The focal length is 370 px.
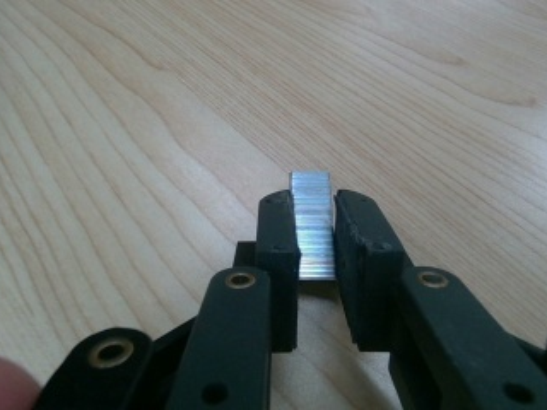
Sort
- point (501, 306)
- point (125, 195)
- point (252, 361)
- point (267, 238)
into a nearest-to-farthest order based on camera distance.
point (252, 361), point (267, 238), point (501, 306), point (125, 195)

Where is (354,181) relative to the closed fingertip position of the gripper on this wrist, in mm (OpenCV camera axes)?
(15, -16, 13)

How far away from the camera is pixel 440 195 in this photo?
0.120 metres

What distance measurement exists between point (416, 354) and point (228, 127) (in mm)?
102

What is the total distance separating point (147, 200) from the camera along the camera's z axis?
12.4 centimetres

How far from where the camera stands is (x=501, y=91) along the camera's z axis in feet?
0.471

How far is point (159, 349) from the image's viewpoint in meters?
0.064

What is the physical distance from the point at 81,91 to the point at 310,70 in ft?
0.309

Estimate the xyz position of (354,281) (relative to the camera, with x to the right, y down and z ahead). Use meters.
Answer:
(0.017, 0.016, 0.076)

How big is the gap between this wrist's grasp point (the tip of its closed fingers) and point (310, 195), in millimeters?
16

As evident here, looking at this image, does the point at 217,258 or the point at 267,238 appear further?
the point at 217,258

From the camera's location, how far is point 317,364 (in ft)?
0.314

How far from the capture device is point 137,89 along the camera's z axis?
152 millimetres

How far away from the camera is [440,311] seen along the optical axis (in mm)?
60

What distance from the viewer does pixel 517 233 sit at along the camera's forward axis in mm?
112

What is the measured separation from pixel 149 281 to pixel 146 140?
5.5 centimetres

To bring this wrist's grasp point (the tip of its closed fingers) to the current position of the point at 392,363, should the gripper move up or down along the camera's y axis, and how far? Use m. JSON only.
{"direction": "down", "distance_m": 0.024}

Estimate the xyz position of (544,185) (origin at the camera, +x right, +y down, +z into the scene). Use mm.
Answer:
(91, -7, 121)

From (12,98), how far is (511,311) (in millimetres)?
194

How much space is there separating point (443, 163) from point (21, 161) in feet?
0.493

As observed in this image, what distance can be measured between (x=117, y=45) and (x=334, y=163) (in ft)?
0.376

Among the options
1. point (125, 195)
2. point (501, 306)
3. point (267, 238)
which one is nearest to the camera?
point (267, 238)

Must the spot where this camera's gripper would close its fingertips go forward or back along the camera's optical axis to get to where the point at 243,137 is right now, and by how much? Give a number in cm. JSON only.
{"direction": "forward", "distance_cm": 2.5}

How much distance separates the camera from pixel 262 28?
17.0cm

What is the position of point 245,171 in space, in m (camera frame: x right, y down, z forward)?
(-0.010, -0.011, 0.129)

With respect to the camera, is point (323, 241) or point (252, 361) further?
point (323, 241)

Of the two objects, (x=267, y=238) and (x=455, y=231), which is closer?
(x=267, y=238)
